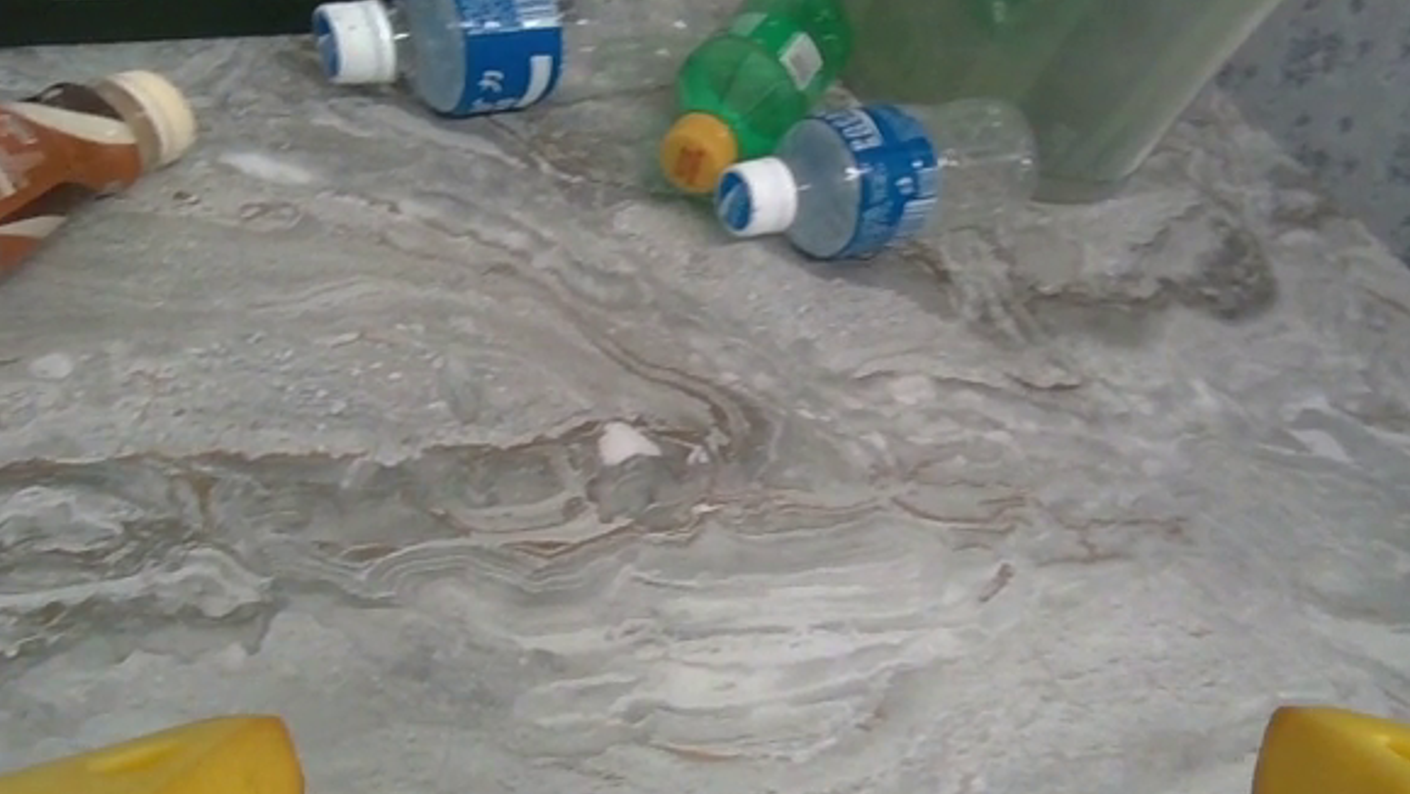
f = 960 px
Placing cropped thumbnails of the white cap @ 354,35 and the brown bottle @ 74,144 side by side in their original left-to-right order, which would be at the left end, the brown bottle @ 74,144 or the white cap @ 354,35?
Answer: The brown bottle
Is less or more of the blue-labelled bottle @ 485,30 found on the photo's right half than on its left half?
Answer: Less
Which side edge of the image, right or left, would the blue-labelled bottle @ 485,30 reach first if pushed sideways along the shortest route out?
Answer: Left
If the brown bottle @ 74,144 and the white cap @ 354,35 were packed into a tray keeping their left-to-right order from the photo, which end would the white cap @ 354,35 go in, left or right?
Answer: Right
